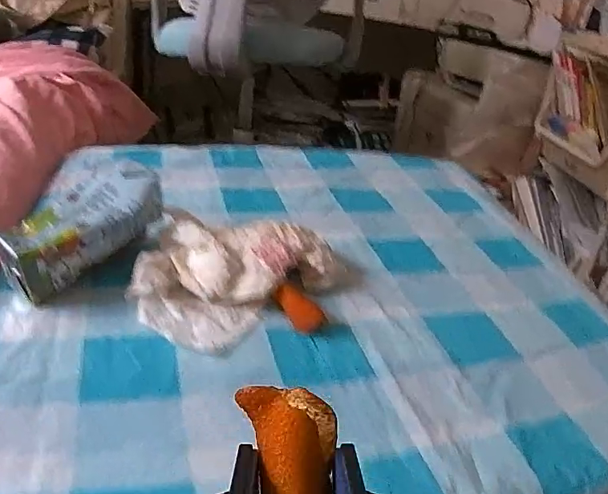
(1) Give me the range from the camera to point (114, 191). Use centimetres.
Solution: Depth: 33.9 centimetres.
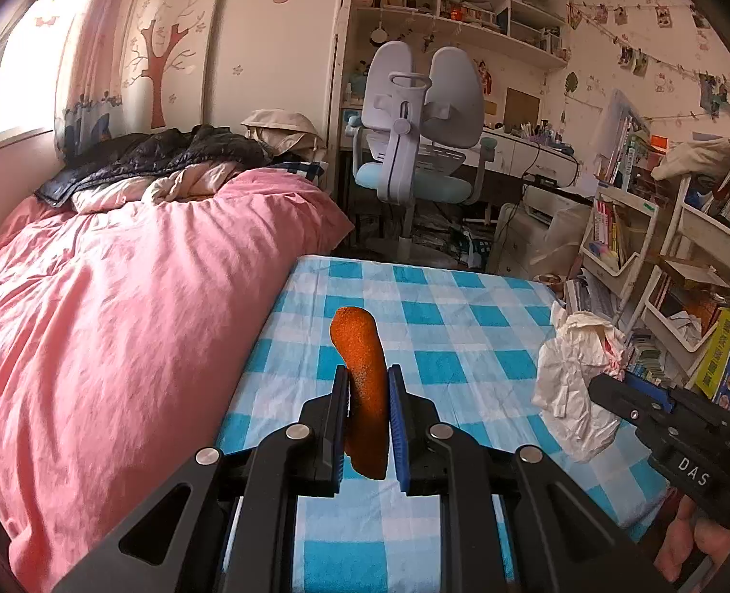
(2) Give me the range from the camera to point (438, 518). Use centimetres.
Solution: Depth: 17.7 centimetres.
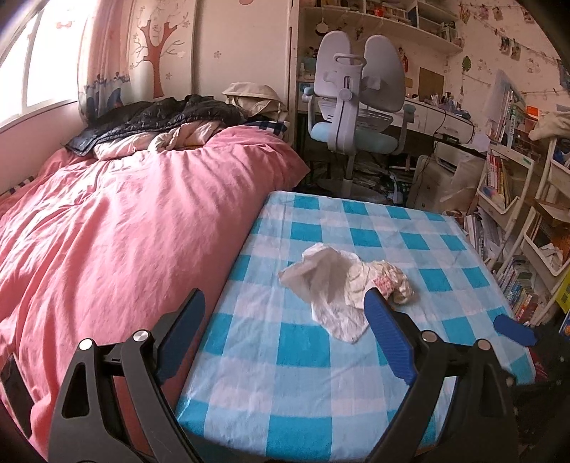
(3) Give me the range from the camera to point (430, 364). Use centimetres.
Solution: Depth: 5.2 centimetres.
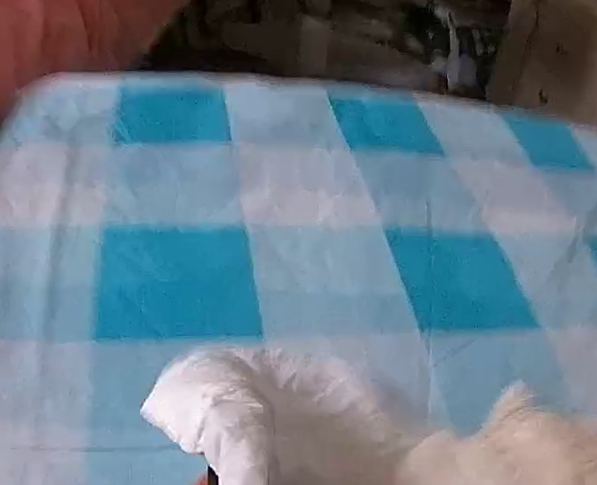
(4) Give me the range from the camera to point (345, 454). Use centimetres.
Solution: Depth: 13.4 centimetres.
